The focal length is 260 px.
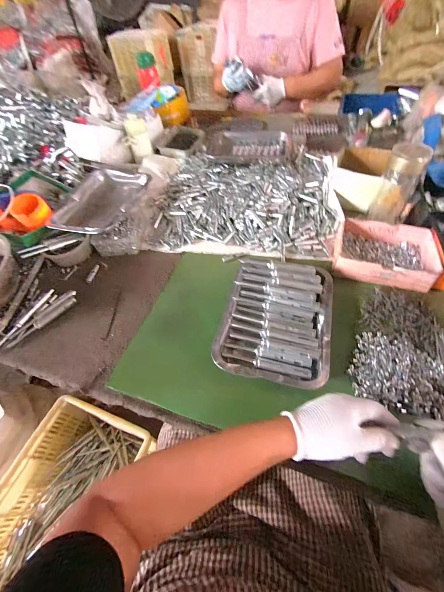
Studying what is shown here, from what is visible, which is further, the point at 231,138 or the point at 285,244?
the point at 231,138

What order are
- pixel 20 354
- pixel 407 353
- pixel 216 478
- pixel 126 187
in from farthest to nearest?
pixel 126 187 → pixel 20 354 → pixel 407 353 → pixel 216 478

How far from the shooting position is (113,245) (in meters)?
0.623

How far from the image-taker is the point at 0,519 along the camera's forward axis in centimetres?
63.7

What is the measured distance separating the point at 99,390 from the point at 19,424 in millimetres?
545

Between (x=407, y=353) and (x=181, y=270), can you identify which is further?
(x=181, y=270)

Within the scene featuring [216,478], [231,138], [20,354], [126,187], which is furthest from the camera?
[231,138]

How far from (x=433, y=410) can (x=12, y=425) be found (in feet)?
3.239

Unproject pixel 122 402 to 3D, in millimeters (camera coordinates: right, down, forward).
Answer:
(-162, 173, 416)

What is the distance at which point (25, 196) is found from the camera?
60.4cm

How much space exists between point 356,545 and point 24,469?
30.72 inches

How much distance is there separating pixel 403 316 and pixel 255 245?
12.67 inches

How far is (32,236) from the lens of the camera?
0.594m

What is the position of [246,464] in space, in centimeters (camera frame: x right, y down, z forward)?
(2.8, 19.1, 28.8)

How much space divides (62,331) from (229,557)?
456mm

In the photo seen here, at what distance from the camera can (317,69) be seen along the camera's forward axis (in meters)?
1.008

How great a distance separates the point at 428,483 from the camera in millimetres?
286

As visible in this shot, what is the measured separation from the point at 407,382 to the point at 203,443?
12.57 inches

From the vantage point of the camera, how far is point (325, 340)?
416 millimetres

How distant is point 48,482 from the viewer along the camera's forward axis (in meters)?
0.738

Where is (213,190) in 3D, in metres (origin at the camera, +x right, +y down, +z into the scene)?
(-0.023, -0.290, 0.704)

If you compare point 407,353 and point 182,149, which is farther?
point 182,149

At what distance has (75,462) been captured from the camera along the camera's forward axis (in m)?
0.775
